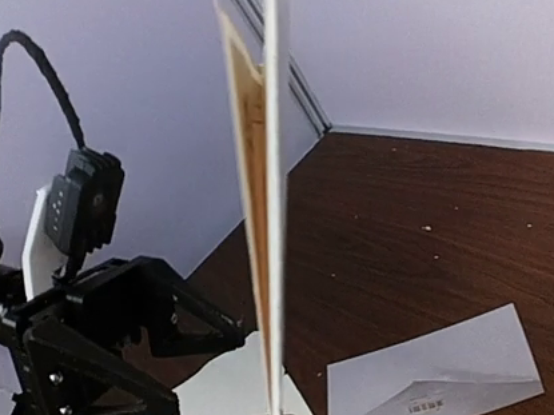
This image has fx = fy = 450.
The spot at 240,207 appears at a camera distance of 35.5 in.
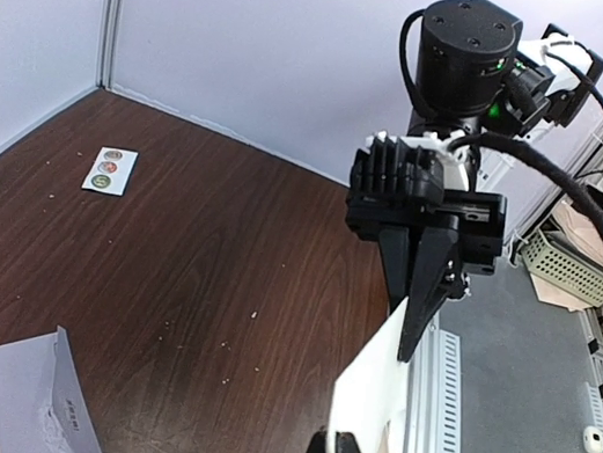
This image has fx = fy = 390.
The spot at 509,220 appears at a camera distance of 30.7 in.
